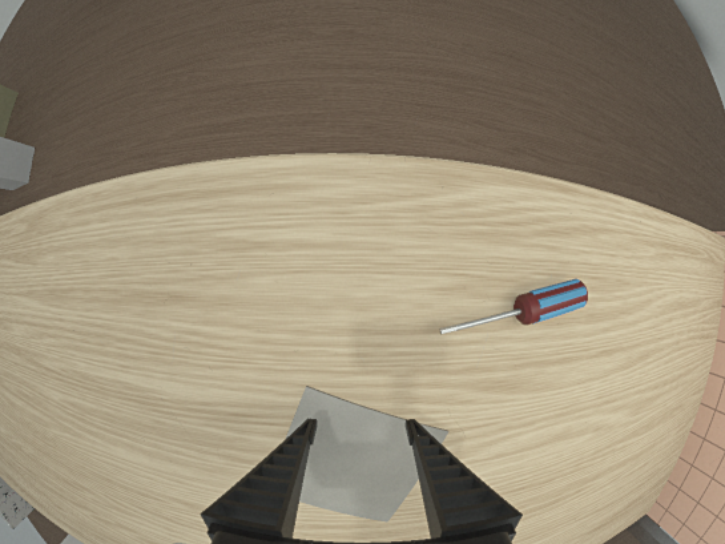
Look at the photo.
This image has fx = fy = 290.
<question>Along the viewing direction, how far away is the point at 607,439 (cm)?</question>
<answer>19.3 cm</answer>
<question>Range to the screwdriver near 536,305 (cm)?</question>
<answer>15.7 cm</answer>
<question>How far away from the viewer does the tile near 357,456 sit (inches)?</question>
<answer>6.9 in</answer>
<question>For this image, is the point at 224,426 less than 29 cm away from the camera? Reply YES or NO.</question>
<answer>YES</answer>
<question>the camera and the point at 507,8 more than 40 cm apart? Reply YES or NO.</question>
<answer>YES</answer>
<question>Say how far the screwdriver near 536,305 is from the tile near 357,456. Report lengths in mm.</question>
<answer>157 mm</answer>
